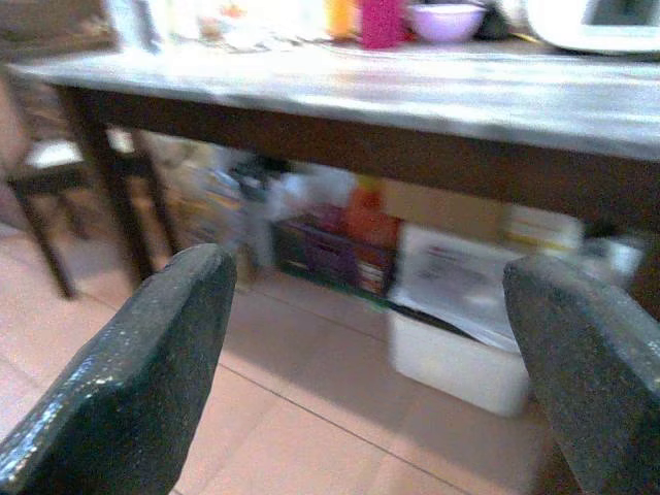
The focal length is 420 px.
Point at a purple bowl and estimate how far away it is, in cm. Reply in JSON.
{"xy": [436, 23], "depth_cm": 83.0}
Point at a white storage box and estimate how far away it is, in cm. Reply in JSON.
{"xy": [485, 375], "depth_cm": 86.5}
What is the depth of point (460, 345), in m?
0.855
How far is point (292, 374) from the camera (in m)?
1.038
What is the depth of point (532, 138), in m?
0.390
